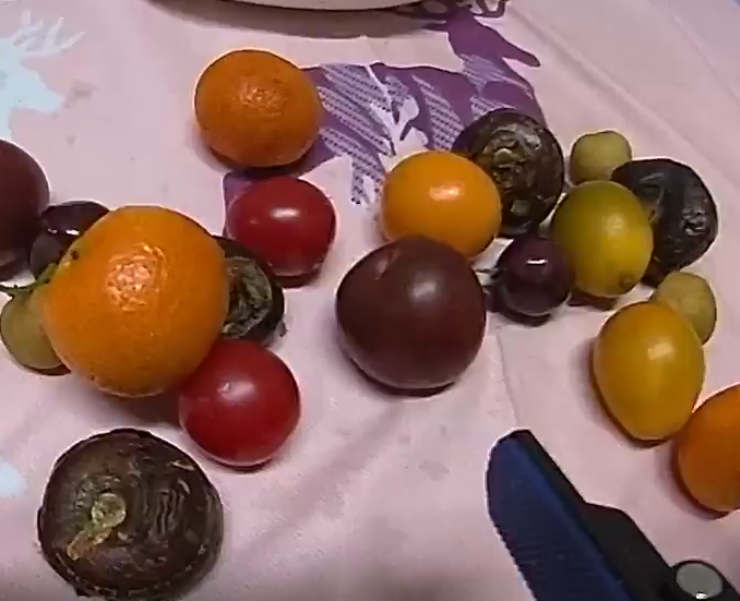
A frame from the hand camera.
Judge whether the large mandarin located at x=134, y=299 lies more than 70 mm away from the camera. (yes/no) yes
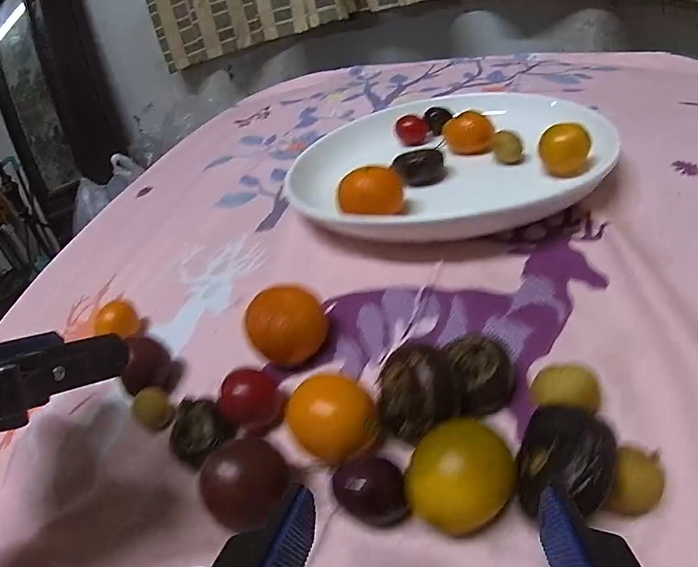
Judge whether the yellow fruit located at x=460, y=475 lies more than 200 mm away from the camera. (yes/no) no
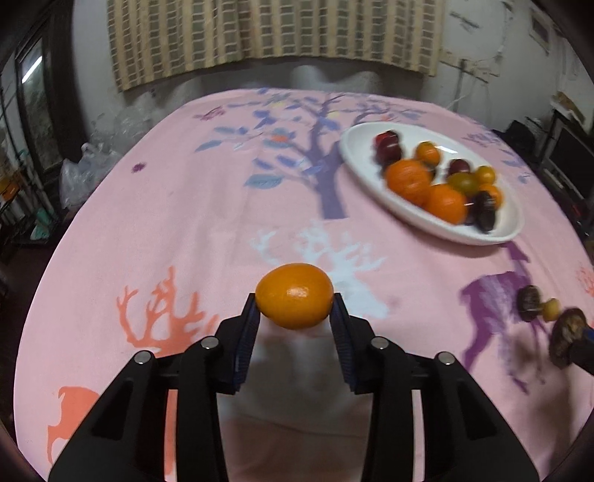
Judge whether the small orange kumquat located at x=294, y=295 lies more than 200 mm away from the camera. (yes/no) no
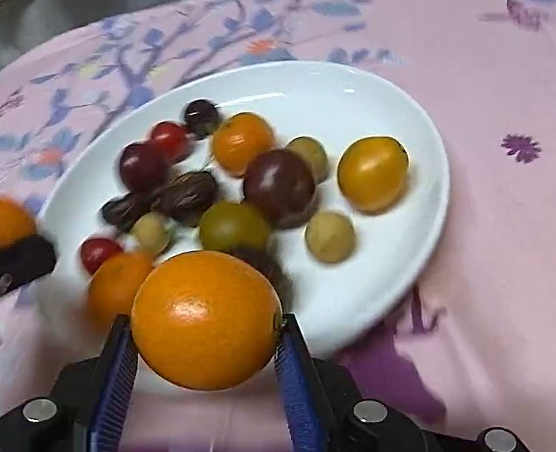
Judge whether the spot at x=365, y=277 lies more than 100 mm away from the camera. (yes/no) yes
